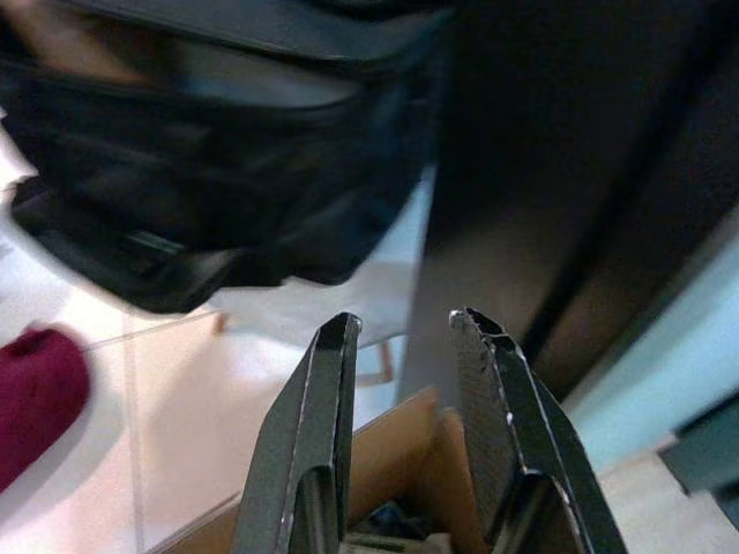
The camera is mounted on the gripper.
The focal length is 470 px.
Q: If I'm looking through this camera, how far away is the point at (140, 361) in inches? Tell me briefly.
A: Maybe 35.2 inches.
Q: Which sits closer to the camera, the point at (651, 456) or the point at (233, 266), in this frame? Answer in a sentence.
A: That would be the point at (233, 266).
Q: The point at (337, 247) is less than 40 inches from camera, true?
A: Yes
Q: Looking at this photo, what's the depth of the point at (191, 249) in inches? Tell me briefly.
A: Approximately 18.9 inches.
Q: How distant is the point at (651, 456) from the point at (337, 247) in inches? Tell me briefly.
A: approx 28.3 inches
Q: Is distance camera to the point at (82, 262) smaller than 11 inches?
A: No
